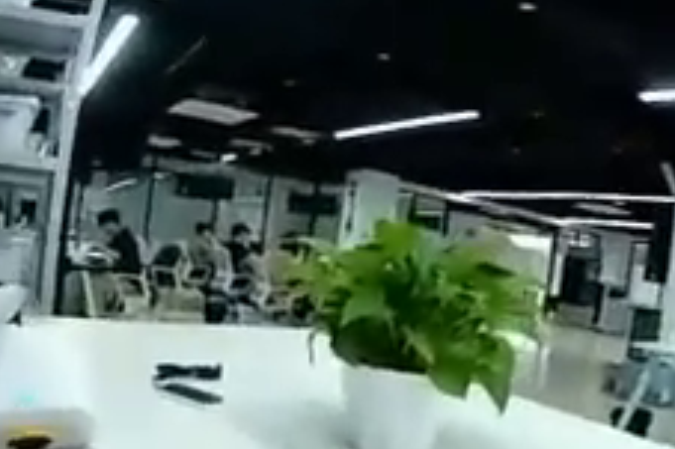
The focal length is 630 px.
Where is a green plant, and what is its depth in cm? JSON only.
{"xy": [411, 301], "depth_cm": 81.6}
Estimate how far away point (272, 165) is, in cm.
559.4
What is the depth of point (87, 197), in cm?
534.2
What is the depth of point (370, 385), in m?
0.84
